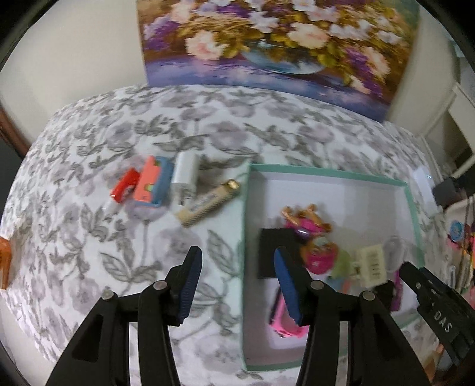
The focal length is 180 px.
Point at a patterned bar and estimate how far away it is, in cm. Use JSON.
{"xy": [208, 203], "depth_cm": 20.6}
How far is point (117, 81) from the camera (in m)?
0.343
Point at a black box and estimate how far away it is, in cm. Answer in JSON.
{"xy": [269, 252], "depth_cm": 17.4}
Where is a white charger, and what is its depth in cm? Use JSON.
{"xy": [185, 175], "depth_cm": 19.8}
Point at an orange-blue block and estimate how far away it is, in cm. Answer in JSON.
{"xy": [151, 183], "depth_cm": 21.6}
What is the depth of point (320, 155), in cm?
26.3
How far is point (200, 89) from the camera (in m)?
0.332
